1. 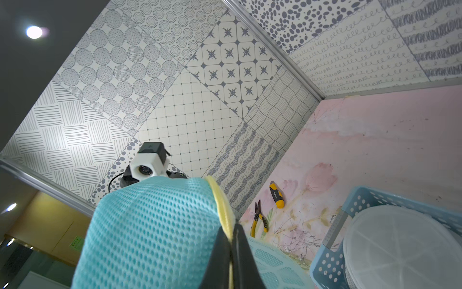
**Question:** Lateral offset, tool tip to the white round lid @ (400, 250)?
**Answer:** right 29.6 centimeters

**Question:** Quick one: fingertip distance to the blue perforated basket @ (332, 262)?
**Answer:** 38.0 centimeters

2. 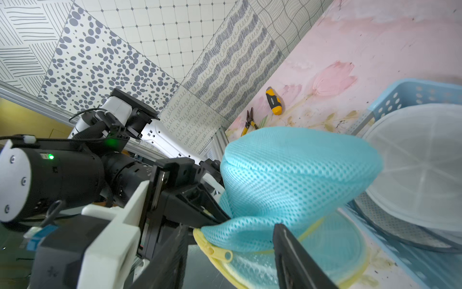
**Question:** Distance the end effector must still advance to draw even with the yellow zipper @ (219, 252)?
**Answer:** 1.9 centimeters

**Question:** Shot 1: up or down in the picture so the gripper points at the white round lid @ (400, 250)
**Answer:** down

